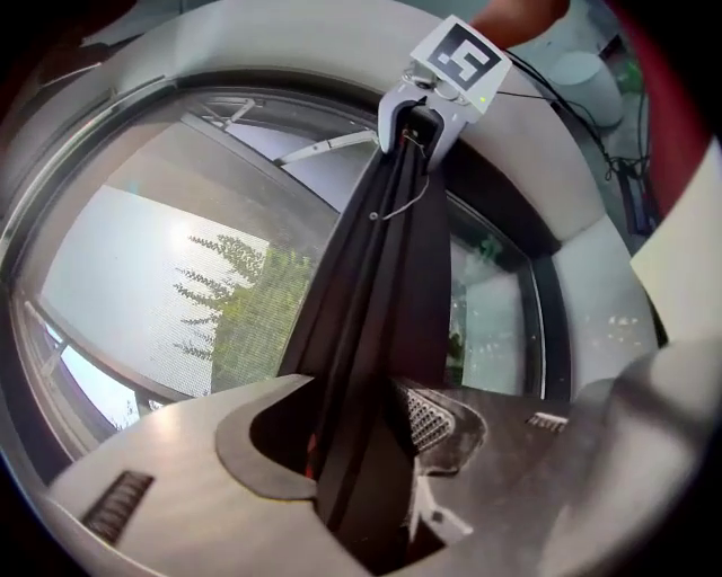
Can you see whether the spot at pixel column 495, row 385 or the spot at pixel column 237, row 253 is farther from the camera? the spot at pixel column 495, row 385
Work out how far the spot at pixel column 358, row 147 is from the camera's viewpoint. about 36.1 centimetres
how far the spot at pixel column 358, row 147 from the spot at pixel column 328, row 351 about 48.1 centimetres
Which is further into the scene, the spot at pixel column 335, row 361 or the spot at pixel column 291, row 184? the spot at pixel column 291, row 184
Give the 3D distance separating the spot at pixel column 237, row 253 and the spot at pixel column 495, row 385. about 104.7 centimetres
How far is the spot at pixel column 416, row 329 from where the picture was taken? about 11.7 centimetres
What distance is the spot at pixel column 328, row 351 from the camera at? about 9.9 centimetres
